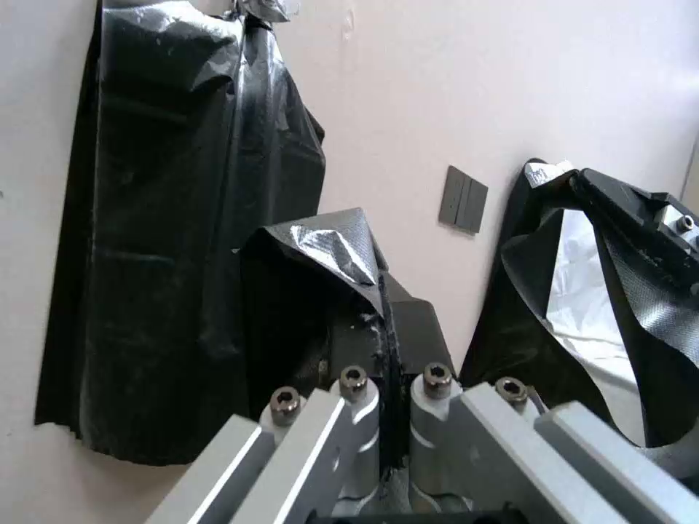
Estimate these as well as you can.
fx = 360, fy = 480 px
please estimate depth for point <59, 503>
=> It's about 15.2 in away.
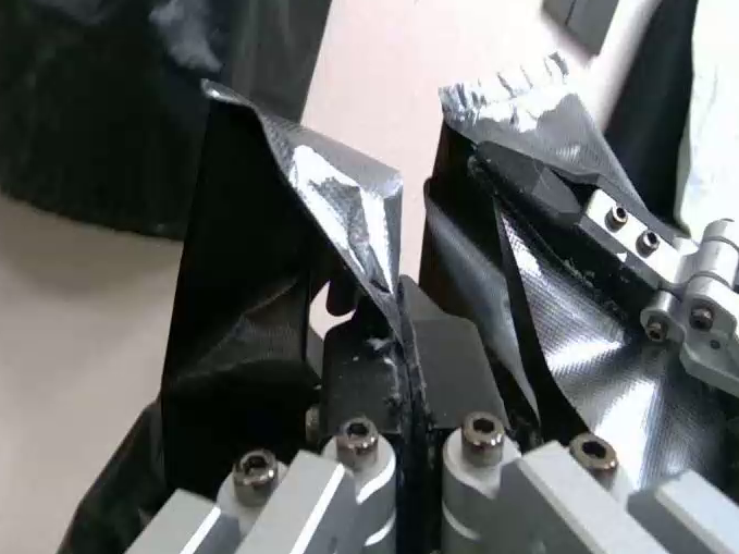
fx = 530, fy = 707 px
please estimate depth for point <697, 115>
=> It's about 36.3 in away.
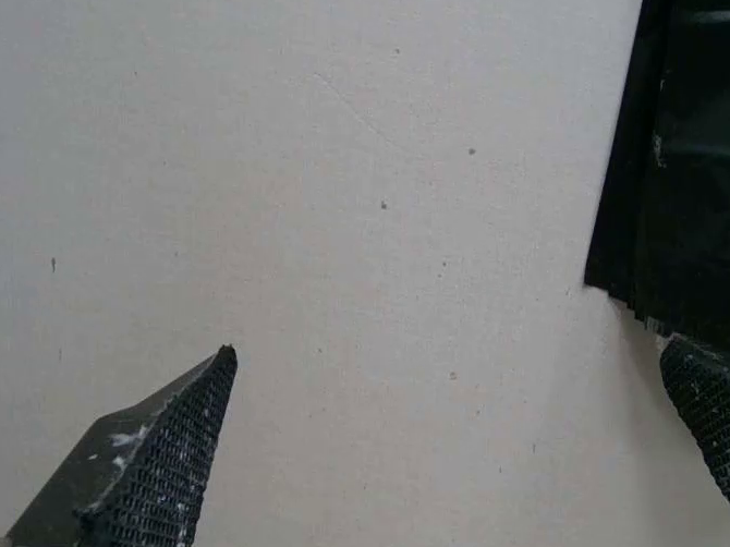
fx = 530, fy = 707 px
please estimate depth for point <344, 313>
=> It's about 17.0 in away.
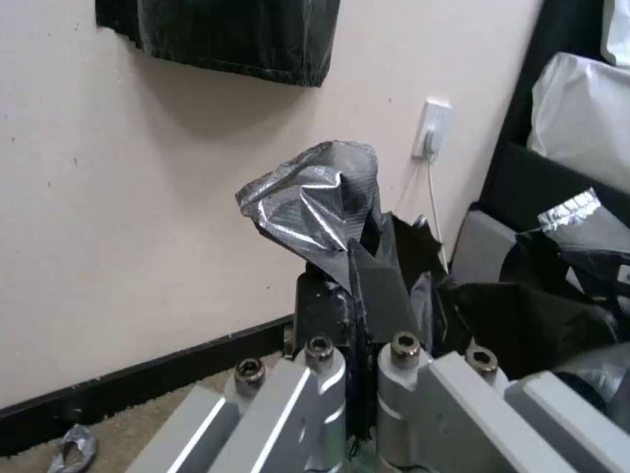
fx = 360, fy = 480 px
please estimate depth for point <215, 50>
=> It's about 14.3 in away.
